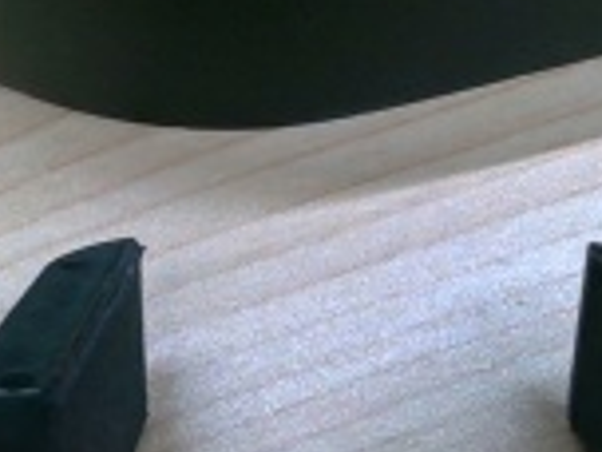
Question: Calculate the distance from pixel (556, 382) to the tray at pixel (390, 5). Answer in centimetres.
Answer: Straight line: 5.3 cm.

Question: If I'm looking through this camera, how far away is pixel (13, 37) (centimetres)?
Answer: About 12.2 cm from the camera.

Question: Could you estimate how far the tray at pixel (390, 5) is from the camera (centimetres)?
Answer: That's 11.3 cm.

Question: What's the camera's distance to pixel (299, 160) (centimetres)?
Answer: Looks like 12.8 cm.

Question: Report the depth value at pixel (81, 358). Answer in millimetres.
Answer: Roughly 70 mm from the viewpoint.

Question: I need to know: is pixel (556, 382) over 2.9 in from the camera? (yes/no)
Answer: yes

